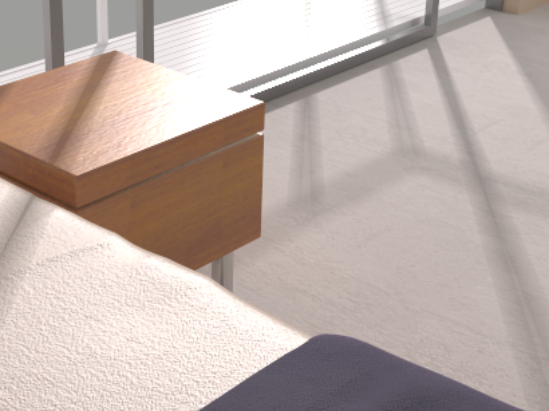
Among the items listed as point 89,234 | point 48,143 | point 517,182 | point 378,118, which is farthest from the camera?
point 378,118

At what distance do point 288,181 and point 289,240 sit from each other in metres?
0.41

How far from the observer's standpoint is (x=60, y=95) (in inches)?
117

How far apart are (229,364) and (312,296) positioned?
132cm

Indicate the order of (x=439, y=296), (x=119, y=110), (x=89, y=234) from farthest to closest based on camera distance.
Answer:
(x=439, y=296), (x=119, y=110), (x=89, y=234)

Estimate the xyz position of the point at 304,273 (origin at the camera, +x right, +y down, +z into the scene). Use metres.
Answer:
(0.08, 0.19, 3.35)

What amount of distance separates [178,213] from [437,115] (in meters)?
1.83

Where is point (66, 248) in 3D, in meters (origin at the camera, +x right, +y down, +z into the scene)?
(-0.40, 0.08, 2.26)

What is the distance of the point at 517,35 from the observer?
535 cm

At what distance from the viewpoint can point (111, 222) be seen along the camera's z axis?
8.83ft

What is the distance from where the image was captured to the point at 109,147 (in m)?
2.70

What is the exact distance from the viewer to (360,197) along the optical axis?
3.81 meters

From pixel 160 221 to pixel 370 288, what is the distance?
2.43 ft

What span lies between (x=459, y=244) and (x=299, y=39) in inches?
66.8

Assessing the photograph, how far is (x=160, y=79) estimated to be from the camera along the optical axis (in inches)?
122

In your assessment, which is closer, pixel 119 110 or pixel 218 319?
pixel 218 319

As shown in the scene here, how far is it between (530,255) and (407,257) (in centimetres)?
36

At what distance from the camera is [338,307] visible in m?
3.20

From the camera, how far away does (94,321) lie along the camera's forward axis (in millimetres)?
2035

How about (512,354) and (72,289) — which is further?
(512,354)

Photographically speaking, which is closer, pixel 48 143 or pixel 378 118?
pixel 48 143

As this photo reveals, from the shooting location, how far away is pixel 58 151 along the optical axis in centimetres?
267

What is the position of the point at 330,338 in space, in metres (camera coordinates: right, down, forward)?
(0.09, 0.22, 2.02)
